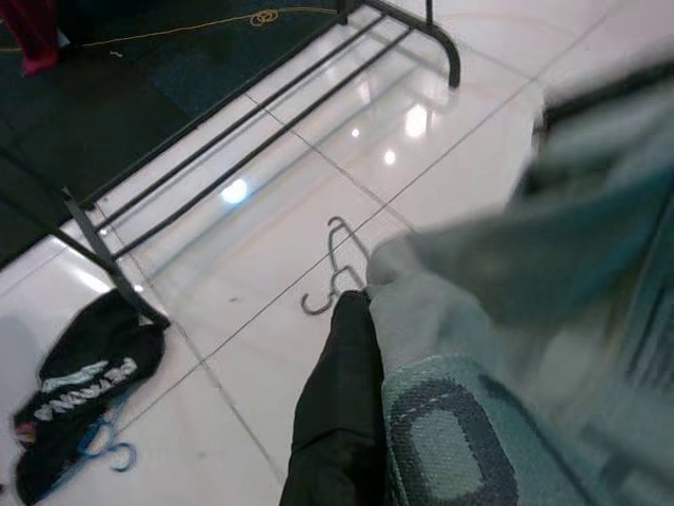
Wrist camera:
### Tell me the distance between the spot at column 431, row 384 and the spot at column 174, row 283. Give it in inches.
40.0 inches.

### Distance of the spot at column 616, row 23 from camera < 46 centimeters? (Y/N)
N.

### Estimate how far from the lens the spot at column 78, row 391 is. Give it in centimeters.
86.7 centimeters.

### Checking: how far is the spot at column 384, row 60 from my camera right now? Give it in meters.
1.196 meters.

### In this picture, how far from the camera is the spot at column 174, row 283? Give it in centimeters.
99.2 centimeters.

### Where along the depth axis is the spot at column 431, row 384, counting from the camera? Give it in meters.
0.063 meters.

